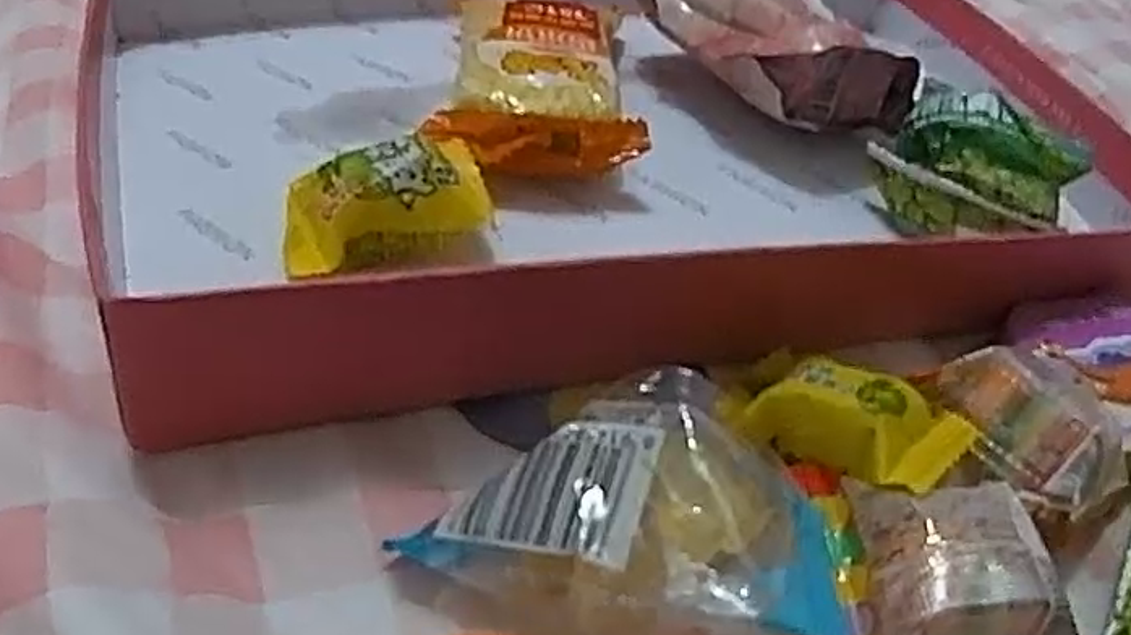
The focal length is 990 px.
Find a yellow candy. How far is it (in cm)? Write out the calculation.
Position in the image: (379, 201)
Edge pixels: (282, 238), (480, 175)
Apparent size = √((480 - 282)² + (238 - 175)²) = 208 px
Real size ≈ 4.2 cm
Depth = focal length × real size / apparent size = 990 × 4.2 / 208 = 20.0 cm
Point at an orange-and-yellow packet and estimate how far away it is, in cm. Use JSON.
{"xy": [542, 55], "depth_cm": 22.7}
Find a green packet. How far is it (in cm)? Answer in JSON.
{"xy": [971, 157], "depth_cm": 22.8}
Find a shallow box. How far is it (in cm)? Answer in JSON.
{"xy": [292, 363], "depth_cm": 15.7}
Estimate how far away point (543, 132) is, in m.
0.214
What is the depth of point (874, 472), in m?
0.164
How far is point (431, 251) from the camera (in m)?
0.203
